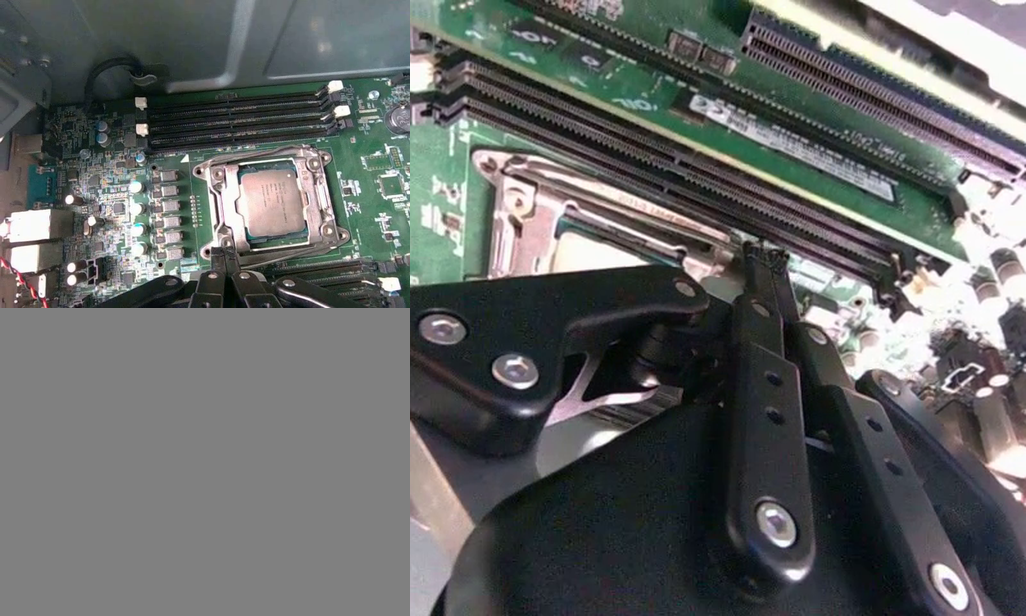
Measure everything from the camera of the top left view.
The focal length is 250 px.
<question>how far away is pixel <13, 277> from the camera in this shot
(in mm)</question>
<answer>Roughly 146 mm.</answer>
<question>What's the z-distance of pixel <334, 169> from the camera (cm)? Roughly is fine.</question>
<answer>Pixel <334, 169> sits about 19 cm away.</answer>
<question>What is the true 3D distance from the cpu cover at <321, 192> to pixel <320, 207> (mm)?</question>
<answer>10 mm or so.</answer>
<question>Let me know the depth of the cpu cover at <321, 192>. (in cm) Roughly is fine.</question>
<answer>About 18 cm from the camera.</answer>
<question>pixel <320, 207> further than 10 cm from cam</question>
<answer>yes</answer>
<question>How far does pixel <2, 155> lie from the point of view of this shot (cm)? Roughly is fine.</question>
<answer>Around 15 cm.</answer>
